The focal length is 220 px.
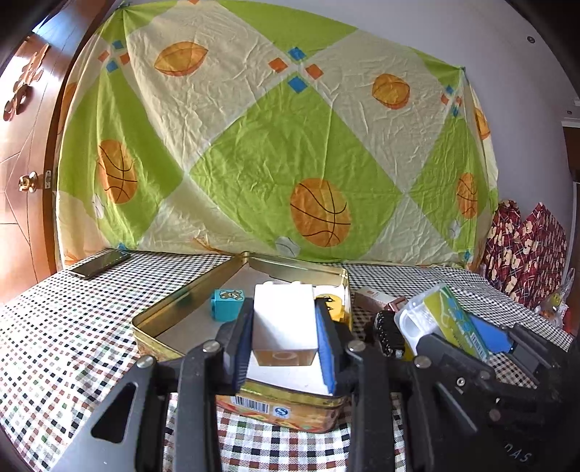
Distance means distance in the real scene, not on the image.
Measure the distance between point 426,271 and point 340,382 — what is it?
24.63 inches

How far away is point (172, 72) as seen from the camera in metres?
0.355

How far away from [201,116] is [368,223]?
1.546ft

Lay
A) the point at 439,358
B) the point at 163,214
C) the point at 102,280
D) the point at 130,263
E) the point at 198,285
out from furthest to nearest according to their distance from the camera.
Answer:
the point at 163,214, the point at 130,263, the point at 102,280, the point at 198,285, the point at 439,358

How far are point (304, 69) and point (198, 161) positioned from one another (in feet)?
1.113

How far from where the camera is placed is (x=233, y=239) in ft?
1.708

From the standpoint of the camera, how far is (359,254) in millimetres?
550

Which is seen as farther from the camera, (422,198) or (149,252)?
(422,198)

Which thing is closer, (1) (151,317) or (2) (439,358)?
(2) (439,358)

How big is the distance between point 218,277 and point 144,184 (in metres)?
0.317

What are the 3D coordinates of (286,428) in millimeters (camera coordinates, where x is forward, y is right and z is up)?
(133, 2, -143)

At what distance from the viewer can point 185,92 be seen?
37.9cm

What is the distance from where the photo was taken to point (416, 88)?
447 mm

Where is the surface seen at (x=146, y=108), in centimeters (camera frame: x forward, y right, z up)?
(38.3, -33.5, 34.2)

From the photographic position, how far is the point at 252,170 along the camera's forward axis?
45.7cm

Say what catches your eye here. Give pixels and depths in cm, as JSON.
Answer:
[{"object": "gold metal tin", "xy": [189, 294], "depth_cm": 25.9}, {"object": "white cardboard box", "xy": [283, 320], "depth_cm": 10.5}]

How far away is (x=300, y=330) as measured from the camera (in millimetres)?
102

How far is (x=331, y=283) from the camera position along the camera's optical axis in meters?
0.388
